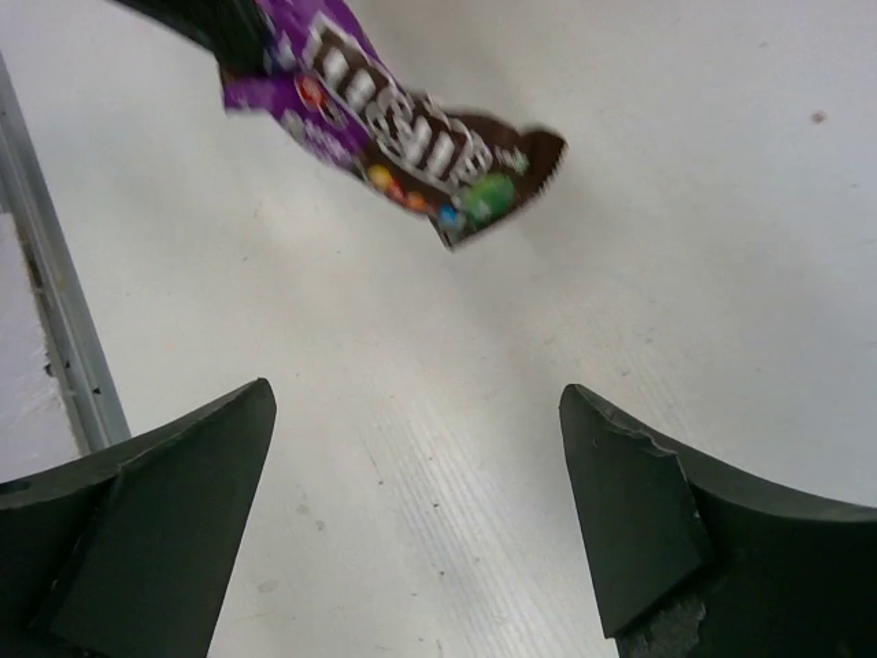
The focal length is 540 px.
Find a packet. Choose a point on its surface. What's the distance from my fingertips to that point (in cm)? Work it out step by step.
Where the fingertips would meet: pixel (416, 397), depth ≈ 14.9 cm
Packet: pixel (455, 167), depth ≈ 18.7 cm
Forward = object depth - fingertip depth = 18.7 - 14.9 = 3.8 cm
Right of the fingertips ≈ 1.2 cm
Down from the fingertips ≈ -7.5 cm
Straight-line distance = √(forward² + right² + down²) = √(3.8² + 1.2² + (-7.5)²) = 8.5 cm
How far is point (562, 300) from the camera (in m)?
0.320
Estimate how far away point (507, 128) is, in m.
0.190
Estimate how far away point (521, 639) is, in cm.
29.3
